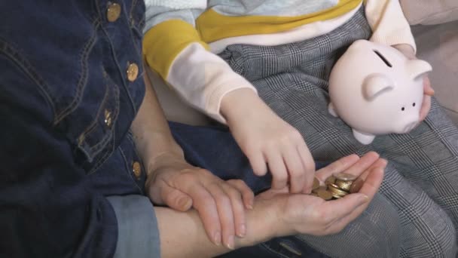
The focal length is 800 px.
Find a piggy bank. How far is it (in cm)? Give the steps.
Pixel: (377, 90)
Edges: (334, 66), (419, 114)
Size in the image = sqrt((419 - 334)**2 + (114 - 66)**2) = 98 px
Real size ~ 12.5 cm
Distance from the camera = focal length * real size / size in the image = 800 * 12.5 / 98 = 102.0 cm
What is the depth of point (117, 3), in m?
0.81
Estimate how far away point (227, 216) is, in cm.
86.2
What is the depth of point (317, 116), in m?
1.07
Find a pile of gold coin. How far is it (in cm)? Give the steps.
Pixel: (337, 186)
Edges: (312, 191), (363, 181)
Size in the image = sqrt((363 - 312)**2 + (191 - 181)**2) = 52 px
Real size ~ 6.0 cm
Distance from the camera = focal length * real size / size in the image = 800 * 6.0 / 52 = 92.3 cm
